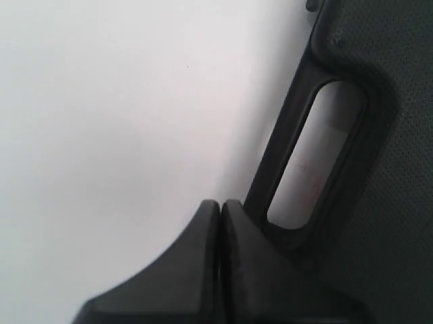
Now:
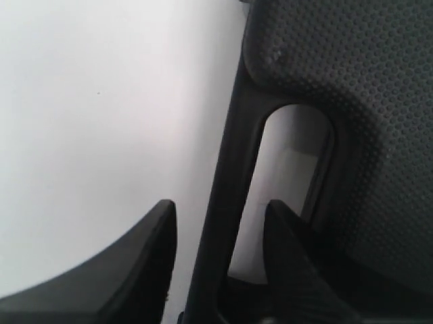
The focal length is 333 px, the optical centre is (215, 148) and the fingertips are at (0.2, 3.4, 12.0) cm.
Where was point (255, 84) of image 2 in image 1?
[316, 60]
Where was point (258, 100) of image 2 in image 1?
[316, 73]
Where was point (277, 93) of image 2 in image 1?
[331, 68]
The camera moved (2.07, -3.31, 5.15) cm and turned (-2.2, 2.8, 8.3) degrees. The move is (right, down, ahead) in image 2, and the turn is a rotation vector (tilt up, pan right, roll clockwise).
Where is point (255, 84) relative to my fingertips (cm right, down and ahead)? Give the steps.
In image 1: (316, 60)
Lens distortion: small
Corrected for the turn = (316, 60) rotated by (2.2, -2.8, -8.3) degrees = (285, 35)
Parallax in y = 35 - 84 = -49 px
Pixels from centre = 35 - 148 = -113 px
Depth = (focal length * move down - pixels from centre * move ahead) / parallax = (333 * (-3.31) - (-113) * 5.15) / (-49) = (-1102.23 - (-581.95)) / (-49) = -520.28 / (-49) = 10.6 cm
Right of the camera = (x - centre x) * depth / focal length = (255 - 215) * 10.6 / 333 = 1.3 cm
Down from the camera = (y - centre y) * depth / focal length = (84 - 148) * 10.6 / 333 = -2.0 cm
From the fingertips = (right, down, depth) - fingertips = (1.3, -2.0, 10.6) - (0.2, 3.4, 12.0) = (1.1, -5.4, -1.4) cm
Between the fingers? no
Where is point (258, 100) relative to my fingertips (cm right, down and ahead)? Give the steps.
In image 1: (316, 73)
Lens distortion: small
Corrected for the turn = (316, 73) rotated by (2.2, -2.8, -8.3) degrees = (287, 48)
Parallax in y = 48 - 100 = -52 px
Pixels from centre = 48 - 148 = -100 px
Depth = (focal length * move down - pixels from centre * move ahead) / parallax = (333 * (-3.31) - (-100) * 5.15) / (-52) = (-1102.23 - (-515)) / (-52) = -587.23 / (-52) = 11.3 cm
Right of the camera = (x - centre x) * depth / focal length = (258 - 215) * 11.3 / 333 = 1.5 cm
Down from the camera = (y - centre y) * depth / focal length = (100 - 148) * 11.3 / 333 = -1.6 cm
From the fingertips = (right, down, depth) - fingertips = (1.5, -1.6, 11.3) - (0.2, 3.4, 12.0) = (1.3, -5.0, -0.7) cm
Between the fingers? no
